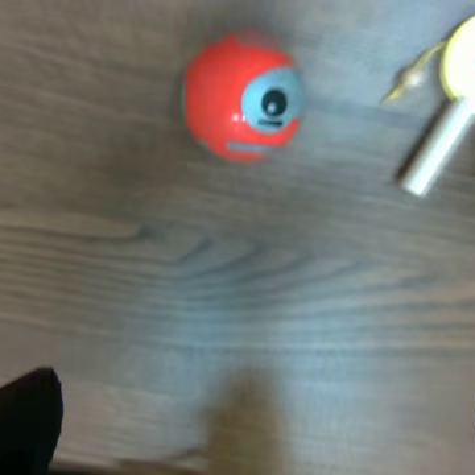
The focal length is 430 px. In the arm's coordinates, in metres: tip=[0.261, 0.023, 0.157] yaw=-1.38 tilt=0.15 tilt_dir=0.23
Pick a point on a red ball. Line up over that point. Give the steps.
Red ball: at (243, 91)
Going straight down, the gripper lands at: (274, 210)
Gap right in the image: about -0.013 m
Gap up in the image: about 0.066 m
Image right, in the arm's axes = (cos(yaw), sin(yaw)) = (cos(-1.38), sin(-1.38)) = (0.190, -0.982)
Image up, in the arm's axes = (-sin(yaw), cos(yaw)) = (0.982, 0.190)
Move = gap right * image right + gap up * image up = -0.013 * (0.190, -0.982) + 0.066 * (0.982, 0.190) = (0.062, 0.025) m
Goal = tip + move = (0.261, 0.023) + (0.062, 0.025) = (0.323, 0.048) m
Distance to move = sqrt(0.062^2 + 0.025^2) = 0.067 m
Lined up before the move (within 0.02 m)? 0.067 >= 0.02, so no
